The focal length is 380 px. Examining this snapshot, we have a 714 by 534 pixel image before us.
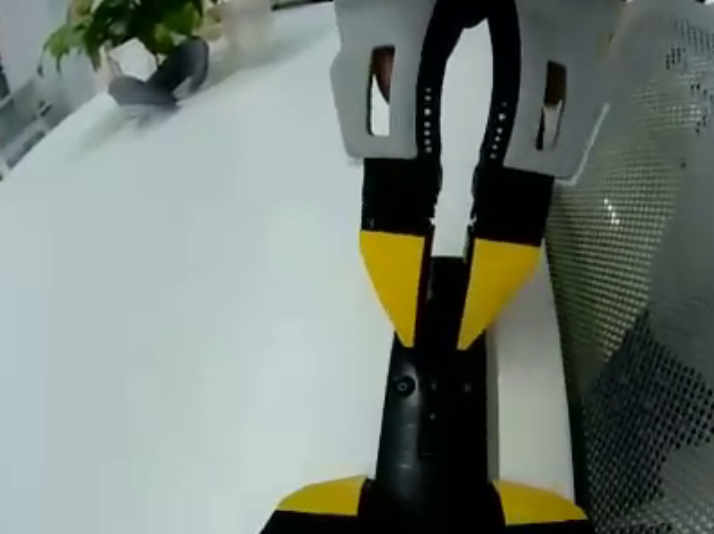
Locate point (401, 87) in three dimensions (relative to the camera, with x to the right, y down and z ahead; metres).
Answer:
(0.012, -0.056, 0.109)

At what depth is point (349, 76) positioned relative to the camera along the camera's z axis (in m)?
0.11

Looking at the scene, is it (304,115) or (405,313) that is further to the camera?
(304,115)

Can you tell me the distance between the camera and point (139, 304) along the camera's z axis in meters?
0.22

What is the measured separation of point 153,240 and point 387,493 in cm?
24.1

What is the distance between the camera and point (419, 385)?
0.485ft

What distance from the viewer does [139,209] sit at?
299 millimetres

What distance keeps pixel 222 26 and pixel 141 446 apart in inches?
24.23

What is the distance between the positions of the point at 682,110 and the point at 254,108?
41.6 cm

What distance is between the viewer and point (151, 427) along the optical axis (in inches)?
6.17

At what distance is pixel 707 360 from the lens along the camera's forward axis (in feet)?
0.30

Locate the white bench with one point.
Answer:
[110,369]

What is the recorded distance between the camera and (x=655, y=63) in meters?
0.14

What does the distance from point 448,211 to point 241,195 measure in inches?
6.10

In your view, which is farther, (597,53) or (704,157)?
(704,157)

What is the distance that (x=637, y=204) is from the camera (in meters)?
0.15

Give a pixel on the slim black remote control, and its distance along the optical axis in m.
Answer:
[428, 486], 0.115 m

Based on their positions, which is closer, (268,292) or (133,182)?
(268,292)

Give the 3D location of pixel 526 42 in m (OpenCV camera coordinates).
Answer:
(0.046, -0.069, 0.091)
